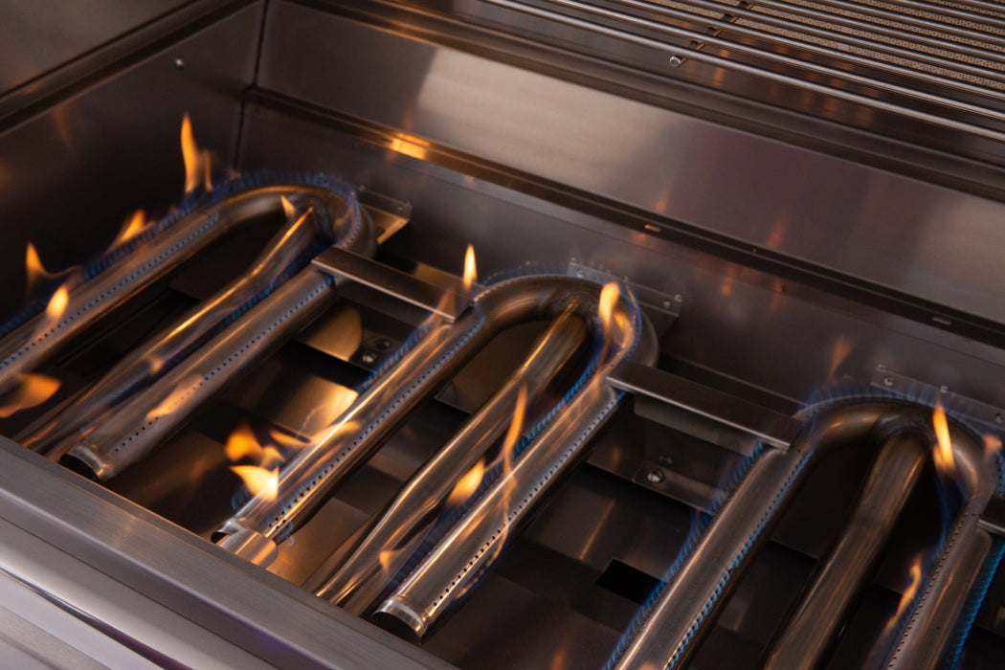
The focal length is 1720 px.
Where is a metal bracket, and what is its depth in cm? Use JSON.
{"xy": [703, 409], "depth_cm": 118.4}
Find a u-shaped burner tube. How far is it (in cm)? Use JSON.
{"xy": [419, 387], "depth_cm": 121.3}
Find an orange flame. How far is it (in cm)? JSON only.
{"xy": [194, 160], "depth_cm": 143.9}
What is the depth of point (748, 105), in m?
1.258
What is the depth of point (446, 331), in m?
1.255
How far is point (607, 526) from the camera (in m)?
1.218
